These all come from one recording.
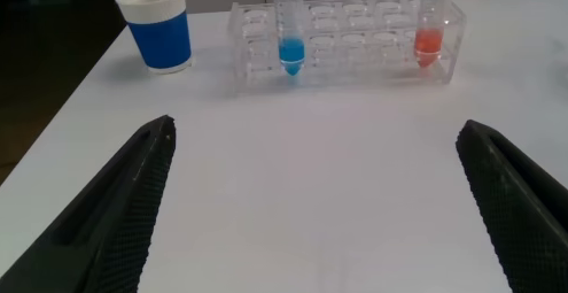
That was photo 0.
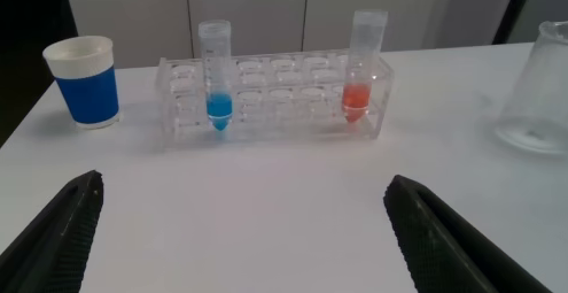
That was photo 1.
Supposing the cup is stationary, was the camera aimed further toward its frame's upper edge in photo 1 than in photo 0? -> Yes
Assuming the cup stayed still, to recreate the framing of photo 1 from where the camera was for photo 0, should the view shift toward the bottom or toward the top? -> Toward the top
